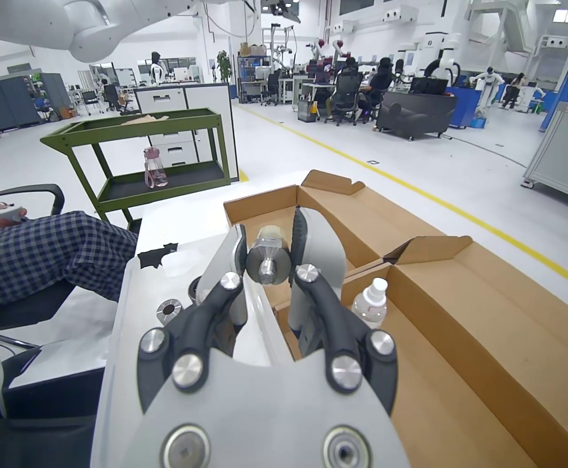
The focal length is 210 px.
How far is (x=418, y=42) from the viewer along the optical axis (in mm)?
3076

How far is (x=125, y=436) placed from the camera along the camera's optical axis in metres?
0.240

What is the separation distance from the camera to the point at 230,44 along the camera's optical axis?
5.036 metres

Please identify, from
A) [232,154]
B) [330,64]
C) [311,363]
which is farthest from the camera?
[330,64]

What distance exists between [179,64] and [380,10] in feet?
17.735

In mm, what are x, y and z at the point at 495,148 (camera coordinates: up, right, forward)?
(1239, 3500, 3084)

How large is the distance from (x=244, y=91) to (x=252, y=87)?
0.249 m

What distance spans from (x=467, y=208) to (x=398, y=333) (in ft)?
6.519

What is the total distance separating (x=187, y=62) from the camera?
16.988 feet

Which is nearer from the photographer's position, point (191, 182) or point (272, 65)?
point (191, 182)

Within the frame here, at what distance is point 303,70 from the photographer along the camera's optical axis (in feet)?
15.621

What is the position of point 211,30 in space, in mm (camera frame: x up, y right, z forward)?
(4878, -1626, 5028)

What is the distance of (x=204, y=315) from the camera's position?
0.245ft

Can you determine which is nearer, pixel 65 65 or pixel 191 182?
pixel 191 182

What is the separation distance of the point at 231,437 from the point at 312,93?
198.35 inches

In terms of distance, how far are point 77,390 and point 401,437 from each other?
742 mm

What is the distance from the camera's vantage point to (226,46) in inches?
206.35

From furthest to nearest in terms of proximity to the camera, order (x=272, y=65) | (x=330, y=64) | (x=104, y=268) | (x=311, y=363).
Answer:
(x=272, y=65) → (x=330, y=64) → (x=104, y=268) → (x=311, y=363)

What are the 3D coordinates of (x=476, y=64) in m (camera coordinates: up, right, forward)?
(3.764, 4.696, 4.389)

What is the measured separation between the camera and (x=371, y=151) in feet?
9.360

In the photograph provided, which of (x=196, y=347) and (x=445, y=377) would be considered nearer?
(x=196, y=347)

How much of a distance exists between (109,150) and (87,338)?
346.9cm

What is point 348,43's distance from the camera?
5.954m
